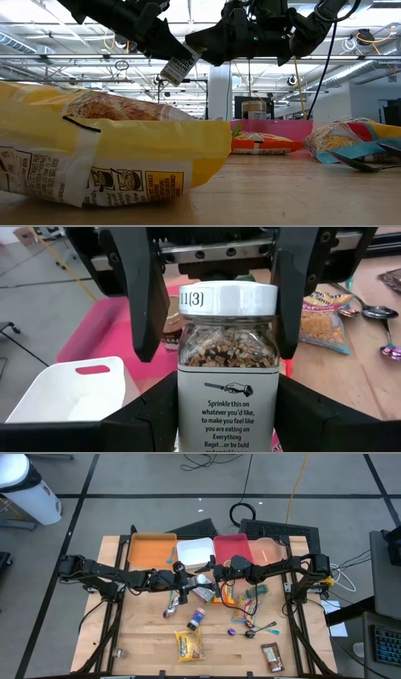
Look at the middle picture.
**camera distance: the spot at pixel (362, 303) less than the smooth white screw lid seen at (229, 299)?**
Nope.

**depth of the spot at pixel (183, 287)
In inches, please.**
3.3 in.

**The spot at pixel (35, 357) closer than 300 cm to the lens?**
Yep.

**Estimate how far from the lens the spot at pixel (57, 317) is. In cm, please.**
228.9 cm.

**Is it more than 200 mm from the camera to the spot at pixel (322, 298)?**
Yep.

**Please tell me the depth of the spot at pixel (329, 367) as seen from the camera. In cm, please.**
29.3 cm.

